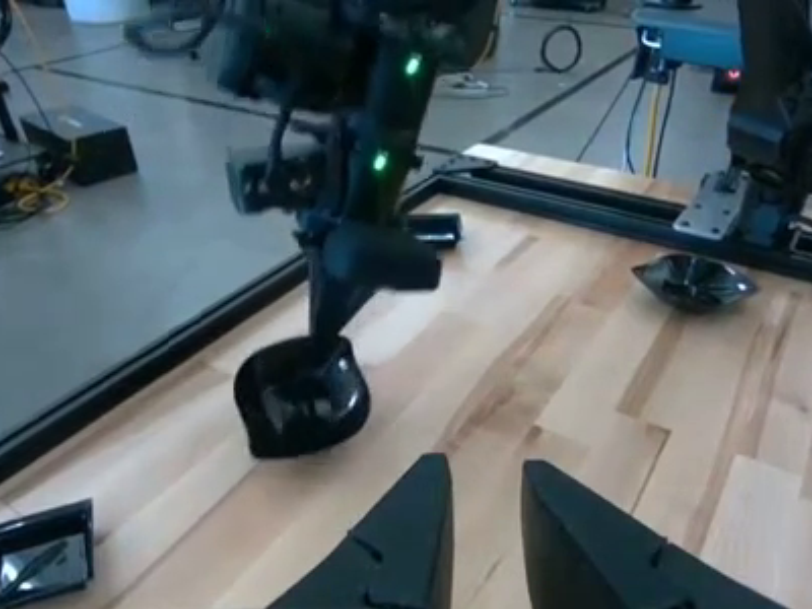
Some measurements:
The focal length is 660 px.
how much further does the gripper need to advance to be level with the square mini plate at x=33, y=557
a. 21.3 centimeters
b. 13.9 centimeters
a
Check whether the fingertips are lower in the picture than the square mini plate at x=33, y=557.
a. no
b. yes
a
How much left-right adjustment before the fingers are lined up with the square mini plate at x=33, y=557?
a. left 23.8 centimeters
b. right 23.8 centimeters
a
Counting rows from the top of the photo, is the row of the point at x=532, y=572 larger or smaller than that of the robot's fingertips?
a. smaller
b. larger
b
